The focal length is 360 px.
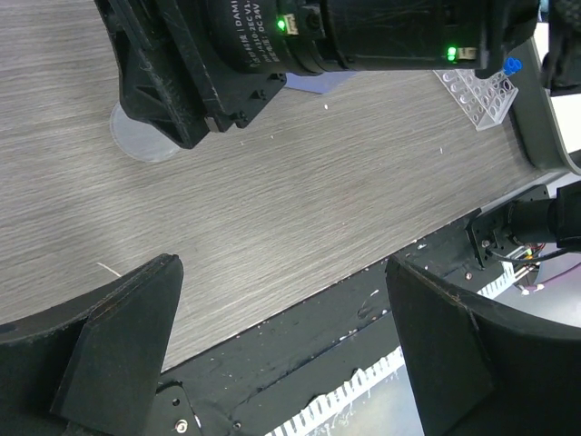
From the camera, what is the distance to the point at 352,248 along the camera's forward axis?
1.346ft

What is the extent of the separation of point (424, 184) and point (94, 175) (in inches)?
14.95

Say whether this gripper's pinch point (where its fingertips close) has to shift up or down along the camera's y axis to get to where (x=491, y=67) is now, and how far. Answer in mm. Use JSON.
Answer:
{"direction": "up", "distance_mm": 67}

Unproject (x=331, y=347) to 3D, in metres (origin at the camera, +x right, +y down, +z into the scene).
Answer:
(0.044, 0.139, 0.387)

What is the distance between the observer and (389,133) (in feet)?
1.465

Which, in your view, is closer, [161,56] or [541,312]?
[161,56]

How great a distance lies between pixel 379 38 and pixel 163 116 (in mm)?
135

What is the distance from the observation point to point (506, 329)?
0.241 feet

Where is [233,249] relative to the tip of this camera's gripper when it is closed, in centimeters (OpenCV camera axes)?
(-5.3, 1.0, 19.9)

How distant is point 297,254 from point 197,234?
0.107 m

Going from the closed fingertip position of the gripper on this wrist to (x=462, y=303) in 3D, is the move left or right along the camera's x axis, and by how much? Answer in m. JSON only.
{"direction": "right", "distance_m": 0.048}

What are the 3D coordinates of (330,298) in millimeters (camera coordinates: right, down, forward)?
(44, 86, 393)

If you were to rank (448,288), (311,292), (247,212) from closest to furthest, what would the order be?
(448,288) < (247,212) < (311,292)

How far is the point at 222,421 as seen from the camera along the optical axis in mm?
330

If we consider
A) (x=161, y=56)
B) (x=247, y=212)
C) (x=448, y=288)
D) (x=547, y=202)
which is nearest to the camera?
(x=448, y=288)

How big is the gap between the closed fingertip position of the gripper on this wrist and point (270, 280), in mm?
219

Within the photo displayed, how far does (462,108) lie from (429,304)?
0.490 metres

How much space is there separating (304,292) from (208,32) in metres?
0.286

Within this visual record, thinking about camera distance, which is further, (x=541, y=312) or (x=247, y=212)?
(x=541, y=312)

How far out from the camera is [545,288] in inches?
22.24

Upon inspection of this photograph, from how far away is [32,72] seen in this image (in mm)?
285

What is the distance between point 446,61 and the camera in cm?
11.0

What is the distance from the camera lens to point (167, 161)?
0.326m

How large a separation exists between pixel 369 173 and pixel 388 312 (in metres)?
0.168

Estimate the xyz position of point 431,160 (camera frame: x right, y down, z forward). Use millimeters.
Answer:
(188, -80, 476)

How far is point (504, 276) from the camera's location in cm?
52.3

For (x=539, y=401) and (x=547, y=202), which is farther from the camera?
(x=547, y=202)
